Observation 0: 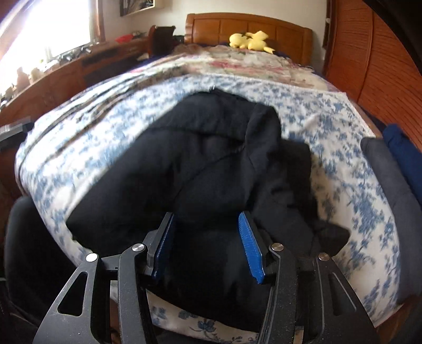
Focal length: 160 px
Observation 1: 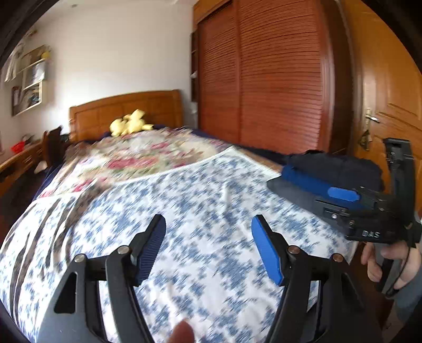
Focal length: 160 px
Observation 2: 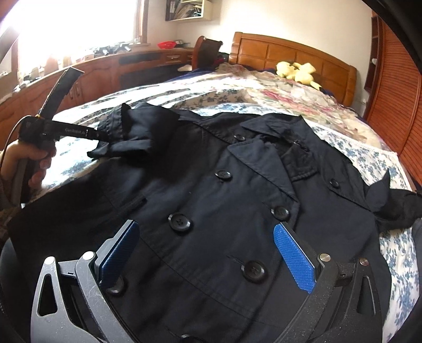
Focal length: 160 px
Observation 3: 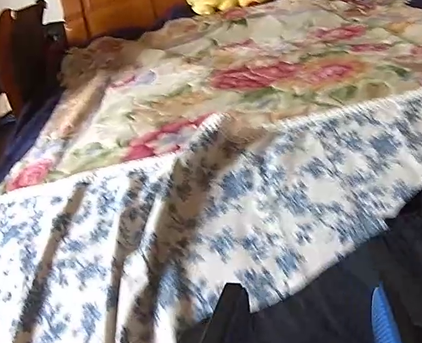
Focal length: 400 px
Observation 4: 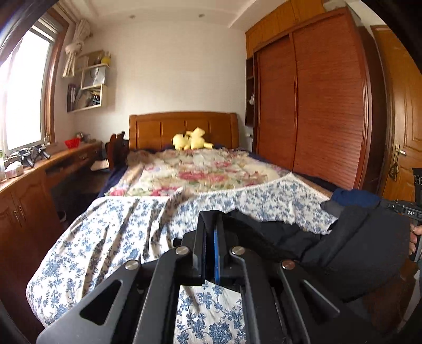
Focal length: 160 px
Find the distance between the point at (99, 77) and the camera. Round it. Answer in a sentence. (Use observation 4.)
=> The z-distance from the camera to the point at (99, 77) is 139 centimeters.
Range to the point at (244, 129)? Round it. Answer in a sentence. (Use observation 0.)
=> The point at (244, 129) lies at roughly 17 centimeters from the camera.
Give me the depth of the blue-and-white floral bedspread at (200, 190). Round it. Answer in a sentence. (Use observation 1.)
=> From where the picture was taken, the blue-and-white floral bedspread at (200, 190) is about 66 centimeters away.
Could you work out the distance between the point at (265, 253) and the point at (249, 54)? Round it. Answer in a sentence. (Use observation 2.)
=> The point at (265, 253) and the point at (249, 54) sit about 195 centimeters from each other.
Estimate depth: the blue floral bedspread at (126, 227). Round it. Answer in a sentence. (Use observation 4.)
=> The blue floral bedspread at (126, 227) lies at roughly 59 centimeters from the camera.
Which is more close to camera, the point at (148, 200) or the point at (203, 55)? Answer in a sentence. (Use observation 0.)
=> Weighing the point at (148, 200) against the point at (203, 55) for camera distance, the nearer is the point at (148, 200).
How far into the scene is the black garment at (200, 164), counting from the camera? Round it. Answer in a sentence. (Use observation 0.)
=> Along the camera's viewing axis, the black garment at (200, 164) is 14 centimeters out.
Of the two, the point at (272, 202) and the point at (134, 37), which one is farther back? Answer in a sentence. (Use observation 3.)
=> Comparing the point at (272, 202) with the point at (134, 37), the object at greater depth is the point at (134, 37).
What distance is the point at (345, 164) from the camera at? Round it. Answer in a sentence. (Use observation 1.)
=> The distance between the lens and the point at (345, 164) is 38 centimeters.
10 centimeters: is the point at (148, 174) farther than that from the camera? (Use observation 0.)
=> Yep.
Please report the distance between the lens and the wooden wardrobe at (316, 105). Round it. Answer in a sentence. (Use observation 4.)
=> The photo places the wooden wardrobe at (316, 105) at a depth of 98 centimeters.
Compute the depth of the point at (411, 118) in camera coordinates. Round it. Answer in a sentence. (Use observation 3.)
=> The point at (411, 118) has a depth from the camera of 60 centimeters.
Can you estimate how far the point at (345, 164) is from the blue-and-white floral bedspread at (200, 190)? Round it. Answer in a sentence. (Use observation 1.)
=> A straight line from the blue-and-white floral bedspread at (200, 190) to the point at (345, 164) would be 56 centimeters long.
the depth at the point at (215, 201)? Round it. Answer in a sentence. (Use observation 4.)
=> Relative to the camera, the point at (215, 201) sits at a depth of 86 centimeters.
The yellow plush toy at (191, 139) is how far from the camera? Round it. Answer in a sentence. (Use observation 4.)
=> The depth at the yellow plush toy at (191, 139) is 192 centimeters.
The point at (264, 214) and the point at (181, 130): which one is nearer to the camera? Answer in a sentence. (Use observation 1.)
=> Between the point at (264, 214) and the point at (181, 130), the lens is nearest to the point at (264, 214).
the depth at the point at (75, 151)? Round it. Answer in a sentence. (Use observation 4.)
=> The distance between the camera and the point at (75, 151) comes out to 118 centimeters.
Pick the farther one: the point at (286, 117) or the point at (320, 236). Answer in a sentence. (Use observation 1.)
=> Comparing the point at (320, 236) and the point at (286, 117), the more distant object is the point at (286, 117).
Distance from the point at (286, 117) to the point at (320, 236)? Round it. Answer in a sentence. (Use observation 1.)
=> Measured point to point, the point at (320, 236) and the point at (286, 117) are 71 centimeters apart.
